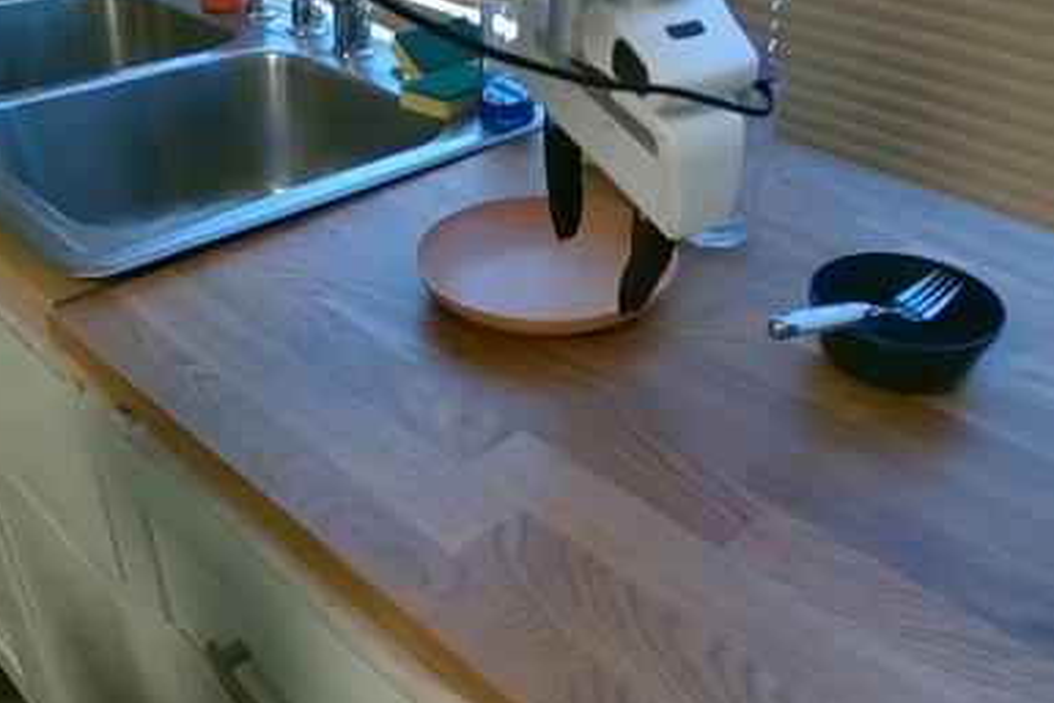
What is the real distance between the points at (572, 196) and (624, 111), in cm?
12.7
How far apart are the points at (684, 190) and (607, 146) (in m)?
0.079
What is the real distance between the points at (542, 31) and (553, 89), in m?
0.035
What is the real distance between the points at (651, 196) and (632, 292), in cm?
8.7
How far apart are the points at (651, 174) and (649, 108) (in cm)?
4.4
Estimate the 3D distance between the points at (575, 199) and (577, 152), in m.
0.037
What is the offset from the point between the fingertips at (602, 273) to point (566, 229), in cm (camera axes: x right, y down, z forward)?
-2.3, -3.1, 1.9
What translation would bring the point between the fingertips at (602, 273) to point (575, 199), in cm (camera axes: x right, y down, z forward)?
-1.8, -4.9, 0.5
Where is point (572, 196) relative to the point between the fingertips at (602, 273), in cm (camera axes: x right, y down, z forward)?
-2.0, -5.1, 0.2
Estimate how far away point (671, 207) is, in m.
0.569
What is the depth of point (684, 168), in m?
0.546
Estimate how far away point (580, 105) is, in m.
0.632
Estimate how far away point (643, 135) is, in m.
0.582
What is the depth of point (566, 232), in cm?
73.2
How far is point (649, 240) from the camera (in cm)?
62.2
